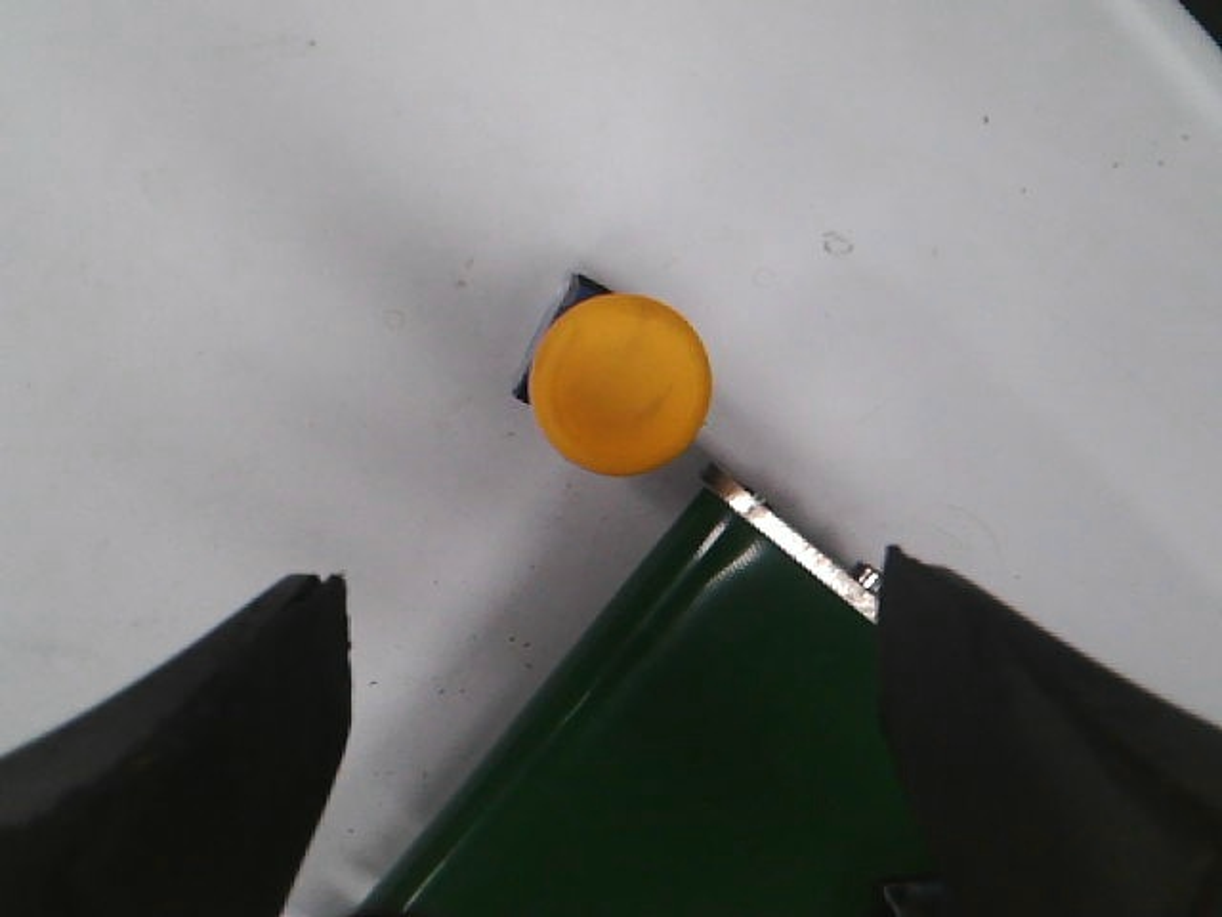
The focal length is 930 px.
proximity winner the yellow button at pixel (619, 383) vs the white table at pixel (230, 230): The yellow button
